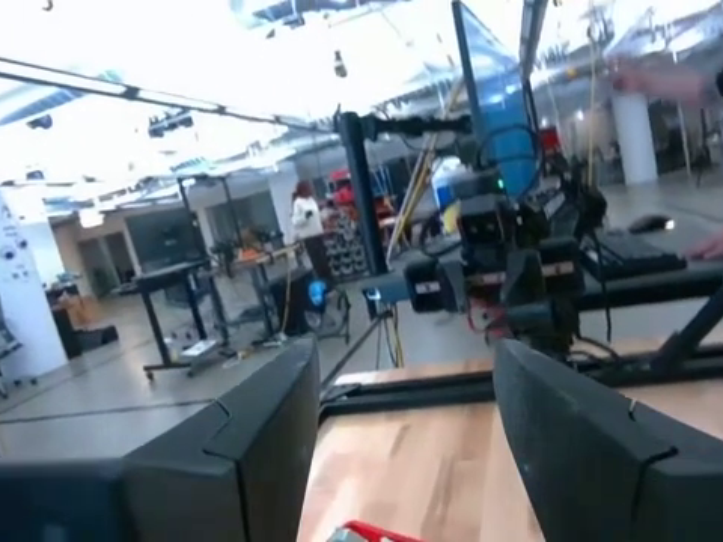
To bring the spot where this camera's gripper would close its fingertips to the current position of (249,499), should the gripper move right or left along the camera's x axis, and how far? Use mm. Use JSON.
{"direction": "left", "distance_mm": 25}

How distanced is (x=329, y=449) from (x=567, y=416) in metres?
0.662

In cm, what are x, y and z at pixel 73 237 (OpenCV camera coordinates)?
(-290.1, -34.0, 489.1)

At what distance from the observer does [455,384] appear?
76.5 cm

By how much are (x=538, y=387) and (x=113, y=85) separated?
4.950 metres

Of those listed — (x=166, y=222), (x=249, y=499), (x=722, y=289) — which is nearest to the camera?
(x=249, y=499)

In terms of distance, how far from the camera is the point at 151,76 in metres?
4.261

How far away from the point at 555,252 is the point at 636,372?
0.272 m

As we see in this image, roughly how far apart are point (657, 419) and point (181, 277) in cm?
420.1

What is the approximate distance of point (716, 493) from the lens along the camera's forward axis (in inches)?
1.87

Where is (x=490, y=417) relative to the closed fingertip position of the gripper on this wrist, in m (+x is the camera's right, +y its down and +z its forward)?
(0.166, 0.182, 0.556)

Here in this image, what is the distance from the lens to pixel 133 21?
3908 mm

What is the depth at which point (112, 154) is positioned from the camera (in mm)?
4775

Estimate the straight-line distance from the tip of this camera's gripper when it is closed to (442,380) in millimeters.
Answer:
701

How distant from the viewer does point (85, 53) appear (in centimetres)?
397.7

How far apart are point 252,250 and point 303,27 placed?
1.988 meters

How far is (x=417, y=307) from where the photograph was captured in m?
0.570

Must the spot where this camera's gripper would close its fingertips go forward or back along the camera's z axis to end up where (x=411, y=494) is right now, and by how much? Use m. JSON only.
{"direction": "forward", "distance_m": 0.433}

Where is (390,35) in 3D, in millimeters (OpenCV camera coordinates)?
(262, -2106, 4361)

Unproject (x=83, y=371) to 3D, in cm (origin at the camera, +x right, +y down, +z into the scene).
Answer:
(-273.6, 98.7, 477.4)

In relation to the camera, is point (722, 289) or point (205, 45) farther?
point (205, 45)

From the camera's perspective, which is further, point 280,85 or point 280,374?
point 280,85

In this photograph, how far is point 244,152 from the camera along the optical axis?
4.805 m

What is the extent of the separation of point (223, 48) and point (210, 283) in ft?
6.723

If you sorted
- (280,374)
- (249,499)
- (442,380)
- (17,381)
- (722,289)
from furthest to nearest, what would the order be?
1. (17,381)
2. (442,380)
3. (722,289)
4. (280,374)
5. (249,499)

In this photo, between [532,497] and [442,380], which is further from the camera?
[442,380]

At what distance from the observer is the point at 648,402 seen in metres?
0.602
